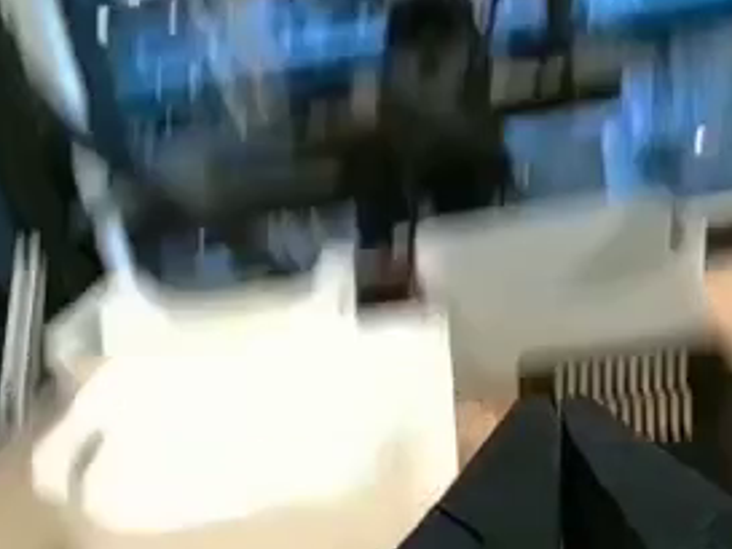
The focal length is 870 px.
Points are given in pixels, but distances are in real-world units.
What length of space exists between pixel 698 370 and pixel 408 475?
0.811 feet

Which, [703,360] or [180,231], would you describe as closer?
[703,360]

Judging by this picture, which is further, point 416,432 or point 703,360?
point 703,360

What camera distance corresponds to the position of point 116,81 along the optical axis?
152.39 inches

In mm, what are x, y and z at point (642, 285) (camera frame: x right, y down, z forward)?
(185, 7, 560)

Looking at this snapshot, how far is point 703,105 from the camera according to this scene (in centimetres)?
347.5

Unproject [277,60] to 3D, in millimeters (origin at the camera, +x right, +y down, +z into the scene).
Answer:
(-358, -904, 3728)

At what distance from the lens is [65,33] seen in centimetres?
381.7

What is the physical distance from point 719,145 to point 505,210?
313.4 centimetres

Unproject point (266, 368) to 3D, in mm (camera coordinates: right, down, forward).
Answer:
(-56, 55, 518)

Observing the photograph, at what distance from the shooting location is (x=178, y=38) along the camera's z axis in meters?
3.786

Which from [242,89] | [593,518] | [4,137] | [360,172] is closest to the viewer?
[593,518]

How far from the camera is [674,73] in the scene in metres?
3.428

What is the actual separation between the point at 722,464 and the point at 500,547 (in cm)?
41.9

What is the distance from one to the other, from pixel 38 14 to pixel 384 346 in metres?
3.623

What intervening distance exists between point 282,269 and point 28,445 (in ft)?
0.818

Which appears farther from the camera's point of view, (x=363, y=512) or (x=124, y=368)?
(x=124, y=368)

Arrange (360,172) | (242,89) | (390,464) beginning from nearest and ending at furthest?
(390,464), (360,172), (242,89)

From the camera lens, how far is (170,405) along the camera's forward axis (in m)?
0.523

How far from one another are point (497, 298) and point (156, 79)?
340.3cm

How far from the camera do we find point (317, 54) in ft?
12.138

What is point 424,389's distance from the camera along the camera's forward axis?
0.488 meters

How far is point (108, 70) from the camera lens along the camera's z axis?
386.6 centimetres
